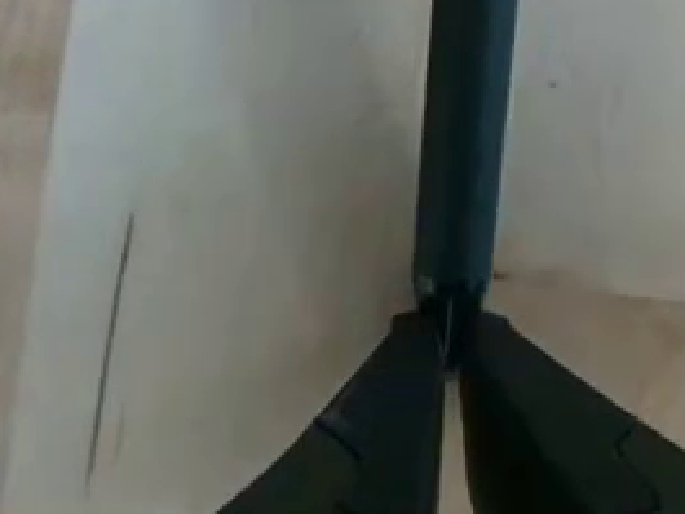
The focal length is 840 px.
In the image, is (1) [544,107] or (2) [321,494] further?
(1) [544,107]

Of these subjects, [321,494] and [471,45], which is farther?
[471,45]

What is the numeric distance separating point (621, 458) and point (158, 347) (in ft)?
0.184

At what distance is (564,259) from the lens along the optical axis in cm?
10.1

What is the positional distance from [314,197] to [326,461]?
40 mm

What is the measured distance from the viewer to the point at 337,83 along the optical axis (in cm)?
10.2

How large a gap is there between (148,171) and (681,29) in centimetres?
6.8

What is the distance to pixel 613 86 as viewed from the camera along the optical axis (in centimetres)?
10.2

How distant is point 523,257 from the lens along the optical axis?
0.100 metres

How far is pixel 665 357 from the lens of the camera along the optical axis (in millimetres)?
103

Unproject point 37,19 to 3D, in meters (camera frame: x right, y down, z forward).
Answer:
(-0.037, -0.029, 0.102)

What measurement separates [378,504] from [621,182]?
5.8 centimetres

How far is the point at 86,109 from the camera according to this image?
0.102m

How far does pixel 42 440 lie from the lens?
4.05 inches

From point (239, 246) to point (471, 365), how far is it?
31 millimetres

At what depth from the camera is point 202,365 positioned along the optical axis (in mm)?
101

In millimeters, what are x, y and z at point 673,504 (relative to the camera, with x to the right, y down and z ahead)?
(24, 18, 61)

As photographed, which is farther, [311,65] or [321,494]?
[311,65]

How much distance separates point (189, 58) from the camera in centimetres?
10.2

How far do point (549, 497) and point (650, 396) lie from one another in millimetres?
39

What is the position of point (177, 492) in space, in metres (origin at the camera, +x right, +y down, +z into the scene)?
(-0.020, 0.028, 0.103)
